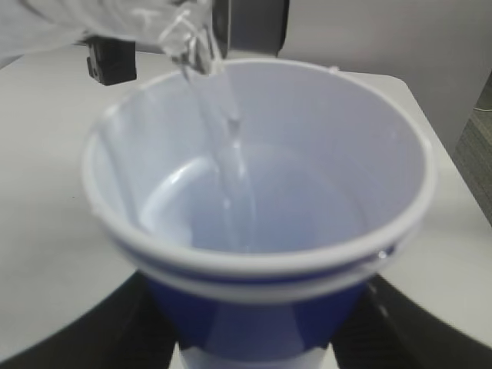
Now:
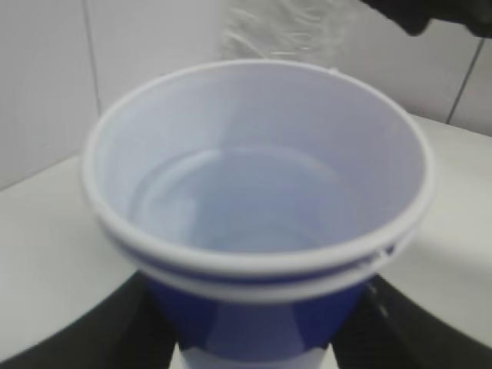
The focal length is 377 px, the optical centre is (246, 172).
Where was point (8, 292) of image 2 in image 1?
out of view
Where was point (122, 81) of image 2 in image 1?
out of view
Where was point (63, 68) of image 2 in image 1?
out of view
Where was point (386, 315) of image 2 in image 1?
on the gripper
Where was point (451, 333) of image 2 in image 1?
on the gripper
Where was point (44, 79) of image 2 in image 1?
out of view
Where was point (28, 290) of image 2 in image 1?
out of view
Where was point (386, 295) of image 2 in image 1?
on the gripper
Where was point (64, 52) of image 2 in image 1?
out of view
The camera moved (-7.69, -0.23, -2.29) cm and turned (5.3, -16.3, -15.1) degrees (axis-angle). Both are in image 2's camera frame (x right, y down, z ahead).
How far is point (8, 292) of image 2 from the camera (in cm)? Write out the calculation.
Match in image 1: out of view, so can't triangulate
Estimated depth ≈ 25.7 cm
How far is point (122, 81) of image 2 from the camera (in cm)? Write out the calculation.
Match in image 1: out of view, so can't triangulate
Estimated depth ≈ 45.1 cm
